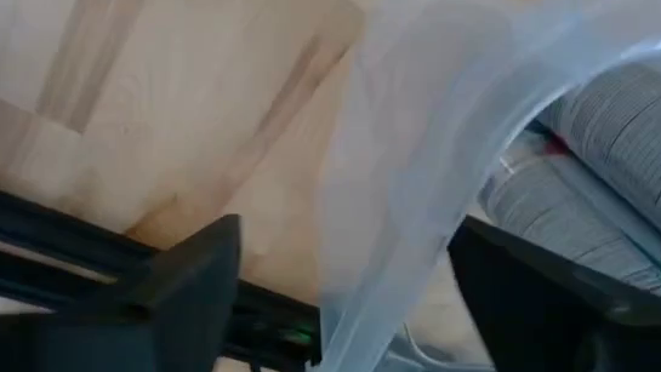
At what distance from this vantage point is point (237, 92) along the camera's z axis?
0.219 metres

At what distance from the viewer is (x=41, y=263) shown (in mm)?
271

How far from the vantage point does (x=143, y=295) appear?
0.210 feet

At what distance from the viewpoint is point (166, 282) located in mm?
68

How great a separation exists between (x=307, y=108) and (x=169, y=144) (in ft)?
0.282

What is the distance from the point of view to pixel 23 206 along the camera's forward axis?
0.796 feet

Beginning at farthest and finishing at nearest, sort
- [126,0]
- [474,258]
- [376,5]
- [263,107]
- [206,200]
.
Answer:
1. [206,200]
2. [263,107]
3. [376,5]
4. [126,0]
5. [474,258]

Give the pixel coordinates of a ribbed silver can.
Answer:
(638, 114)

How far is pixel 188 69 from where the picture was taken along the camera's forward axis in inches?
8.05

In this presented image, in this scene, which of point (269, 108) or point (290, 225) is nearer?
point (269, 108)

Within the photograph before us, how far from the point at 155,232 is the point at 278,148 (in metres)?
0.110

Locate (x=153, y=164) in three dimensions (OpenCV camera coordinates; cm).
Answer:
(-11.0, -1.4, 23.7)

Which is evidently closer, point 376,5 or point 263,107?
point 376,5

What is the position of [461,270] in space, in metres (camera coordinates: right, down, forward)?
(0.035, 0.023, 0.109)

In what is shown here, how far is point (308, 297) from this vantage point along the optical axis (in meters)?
0.346

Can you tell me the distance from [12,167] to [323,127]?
18.9 centimetres

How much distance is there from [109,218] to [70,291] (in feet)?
0.244

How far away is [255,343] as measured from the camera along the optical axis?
13.93 inches
